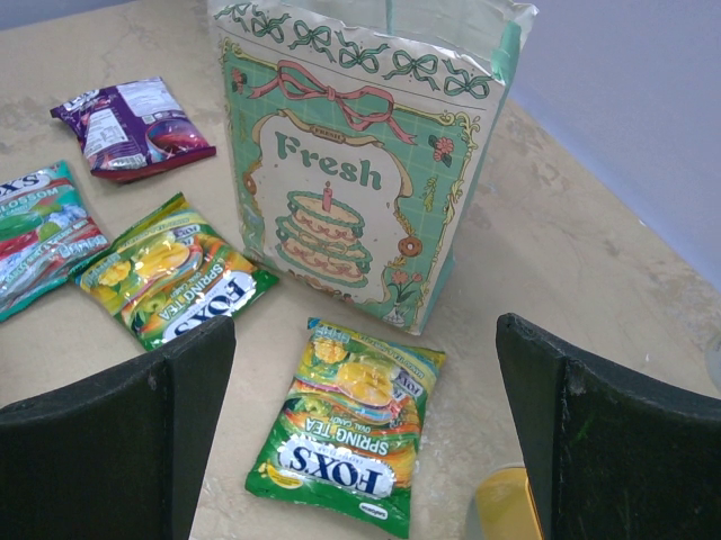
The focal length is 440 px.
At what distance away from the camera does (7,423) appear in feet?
0.20

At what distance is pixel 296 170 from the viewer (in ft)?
1.14

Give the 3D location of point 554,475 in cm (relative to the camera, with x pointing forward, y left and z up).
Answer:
(10.4, -4.4, -4.7)

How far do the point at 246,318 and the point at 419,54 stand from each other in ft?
0.97

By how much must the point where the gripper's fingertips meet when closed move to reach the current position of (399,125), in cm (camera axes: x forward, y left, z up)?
(13.2, -2.1, 11.2)

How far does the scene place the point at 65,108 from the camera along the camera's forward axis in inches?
20.26

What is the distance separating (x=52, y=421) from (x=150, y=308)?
1.246ft

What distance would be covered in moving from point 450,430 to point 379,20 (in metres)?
0.37

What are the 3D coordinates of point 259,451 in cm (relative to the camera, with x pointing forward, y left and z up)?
(38.3, 9.4, -15.3)

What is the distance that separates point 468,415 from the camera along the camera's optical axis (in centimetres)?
41.6

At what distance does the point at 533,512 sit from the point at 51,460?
8.95 inches

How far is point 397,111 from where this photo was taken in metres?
0.28

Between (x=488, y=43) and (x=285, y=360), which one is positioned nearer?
(x=488, y=43)

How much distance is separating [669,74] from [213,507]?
0.63 meters

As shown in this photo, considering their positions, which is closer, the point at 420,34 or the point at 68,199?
the point at 420,34

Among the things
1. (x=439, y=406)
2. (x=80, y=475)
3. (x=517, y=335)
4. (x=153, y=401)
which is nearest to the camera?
(x=80, y=475)

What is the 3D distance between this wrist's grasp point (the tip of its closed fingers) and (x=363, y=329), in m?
0.30

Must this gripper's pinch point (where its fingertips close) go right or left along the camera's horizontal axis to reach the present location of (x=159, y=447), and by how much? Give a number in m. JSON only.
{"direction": "left", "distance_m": 0.045}

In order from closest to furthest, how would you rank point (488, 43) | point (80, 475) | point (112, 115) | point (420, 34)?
point (80, 475)
point (488, 43)
point (420, 34)
point (112, 115)

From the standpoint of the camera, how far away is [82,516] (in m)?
0.07

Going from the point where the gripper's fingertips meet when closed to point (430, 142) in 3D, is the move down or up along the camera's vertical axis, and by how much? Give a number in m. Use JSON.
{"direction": "up", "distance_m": 0.100}

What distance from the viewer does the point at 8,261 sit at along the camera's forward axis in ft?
1.34

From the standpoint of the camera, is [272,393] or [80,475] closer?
[80,475]

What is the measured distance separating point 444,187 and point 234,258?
0.24 metres

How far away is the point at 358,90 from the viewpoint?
27.7 cm

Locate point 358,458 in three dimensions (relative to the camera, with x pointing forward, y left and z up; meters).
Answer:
(0.364, 0.008, -0.151)

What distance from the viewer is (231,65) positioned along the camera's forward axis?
315 mm
